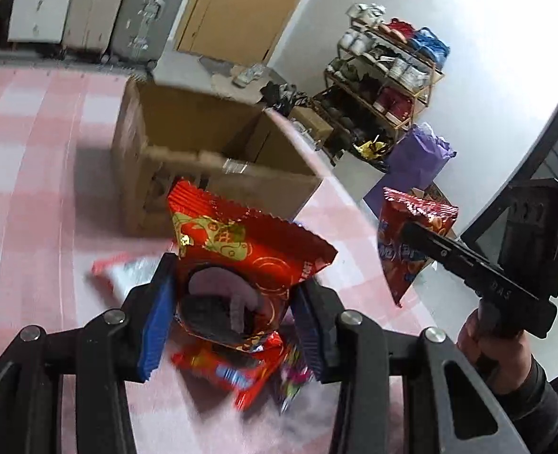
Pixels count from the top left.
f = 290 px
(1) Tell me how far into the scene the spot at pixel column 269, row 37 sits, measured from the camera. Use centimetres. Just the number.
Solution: 313.0
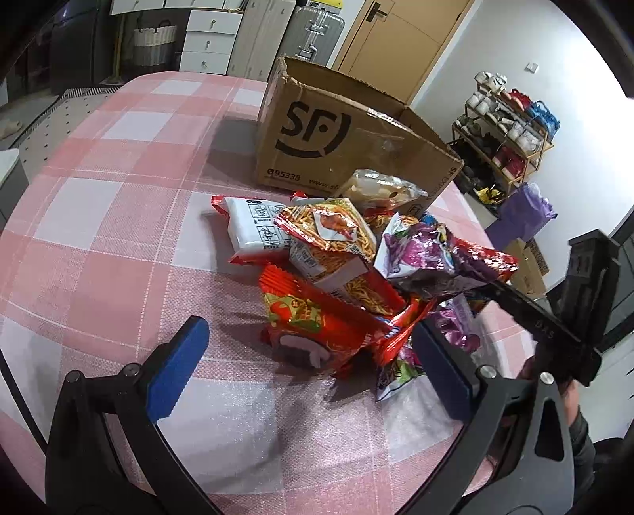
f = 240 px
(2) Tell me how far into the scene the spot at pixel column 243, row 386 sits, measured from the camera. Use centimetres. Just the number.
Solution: 16.6
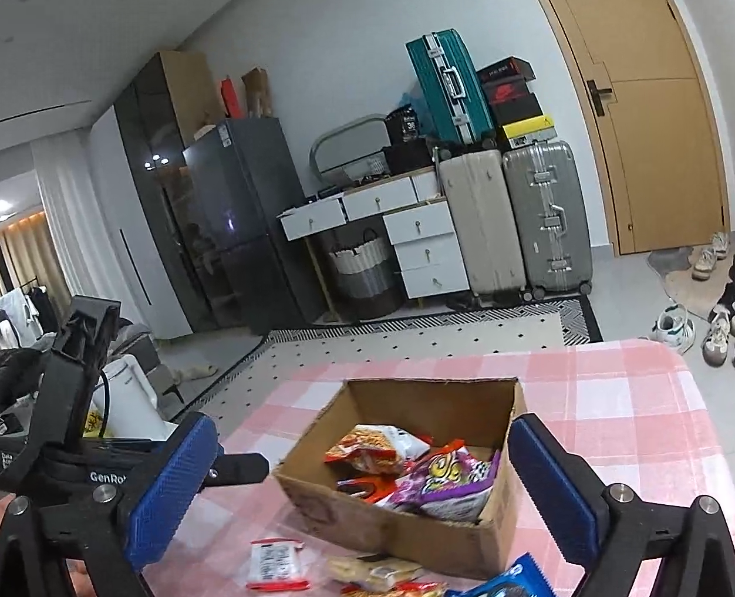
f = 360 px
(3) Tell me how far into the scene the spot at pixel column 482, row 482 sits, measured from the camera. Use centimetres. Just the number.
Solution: 22.9
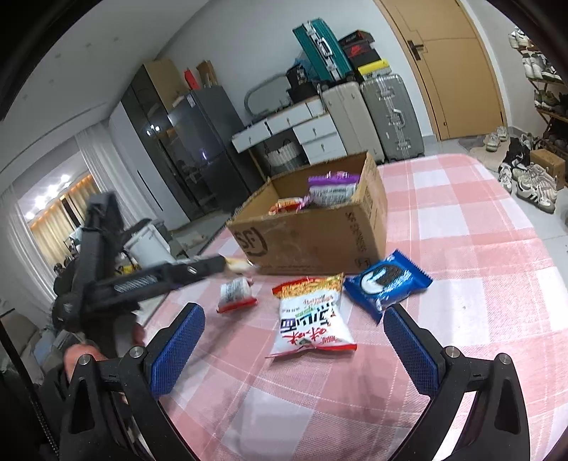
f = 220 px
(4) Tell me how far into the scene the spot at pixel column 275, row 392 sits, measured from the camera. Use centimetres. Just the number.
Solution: 19.8
